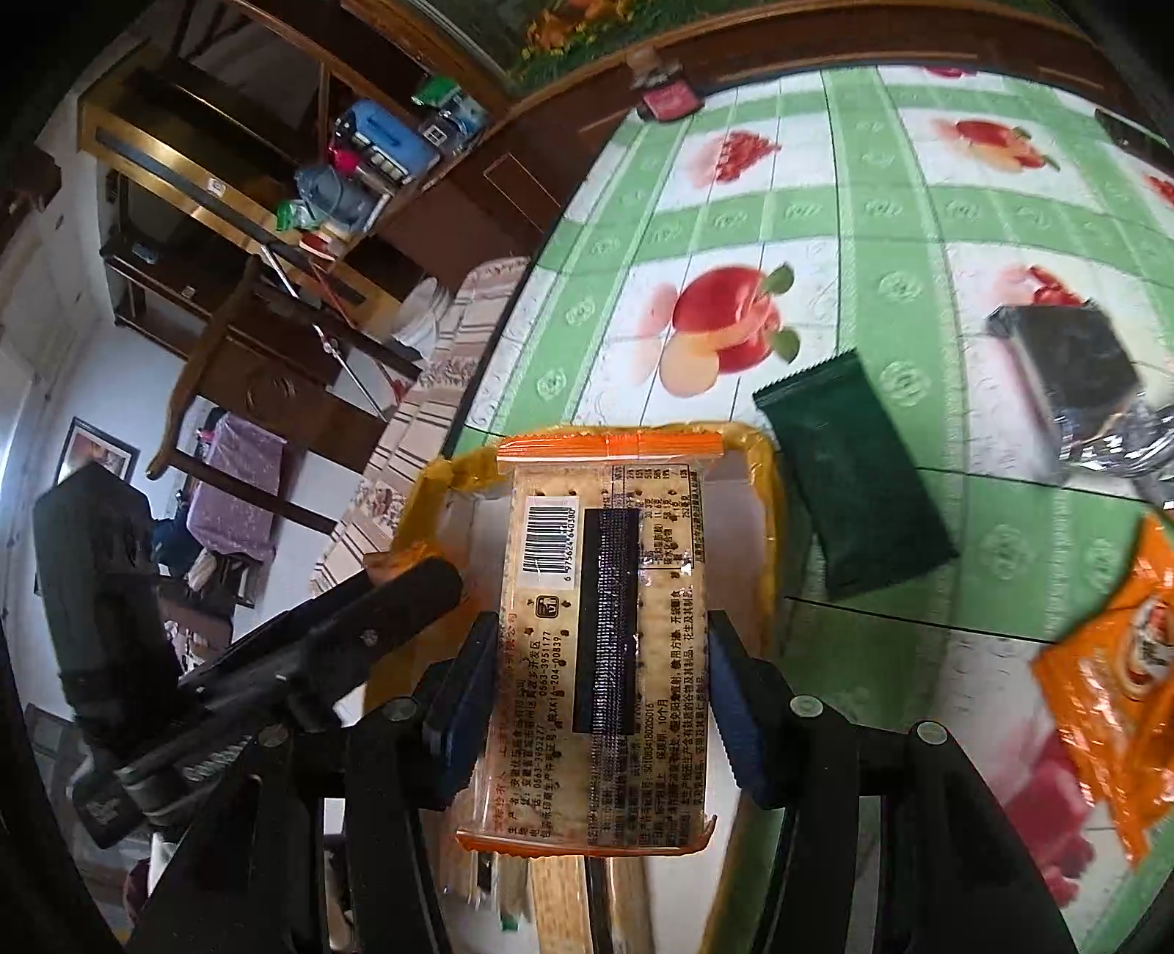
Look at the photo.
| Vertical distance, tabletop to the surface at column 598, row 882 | 0.8 inches. |
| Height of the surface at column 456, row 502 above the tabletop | 0.9 inches. |
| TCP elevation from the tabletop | 2.3 inches. |
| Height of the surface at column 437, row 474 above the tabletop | 1.7 inches. |
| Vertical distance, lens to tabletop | 6.8 inches. |
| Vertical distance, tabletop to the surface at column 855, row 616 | 0.0 inches. |
